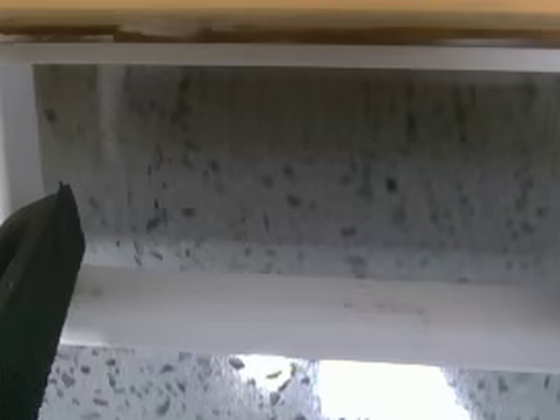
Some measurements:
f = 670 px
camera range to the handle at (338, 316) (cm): 12.8
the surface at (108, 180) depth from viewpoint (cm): 15.9
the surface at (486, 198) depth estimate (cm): 15.1
